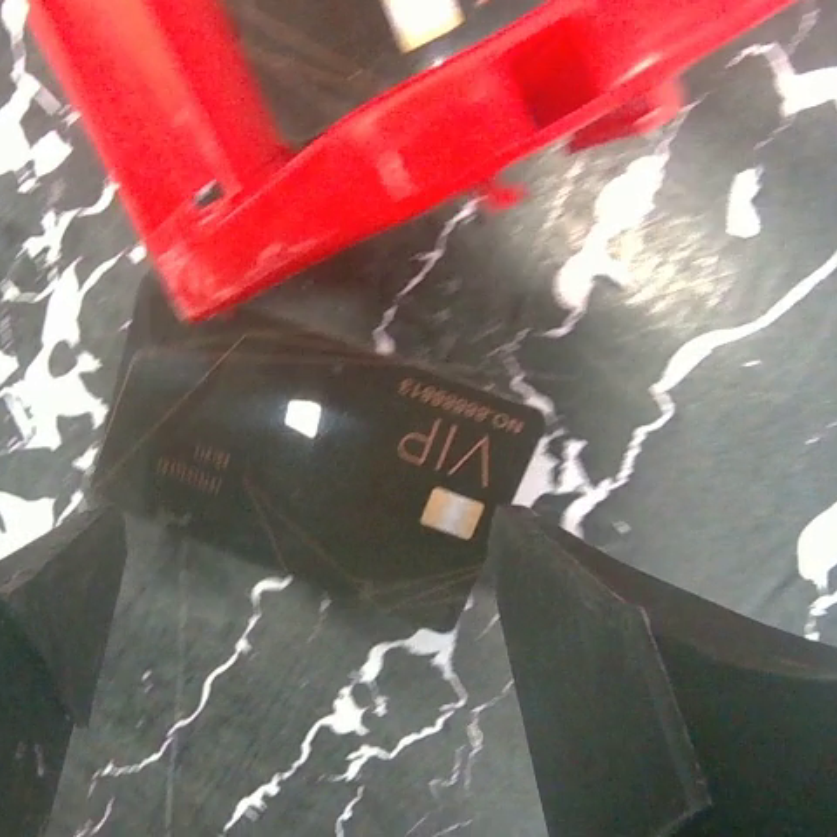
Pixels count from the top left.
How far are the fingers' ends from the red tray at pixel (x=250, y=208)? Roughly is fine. 8 centimetres
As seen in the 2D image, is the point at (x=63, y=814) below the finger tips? yes
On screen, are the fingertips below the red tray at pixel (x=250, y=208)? yes
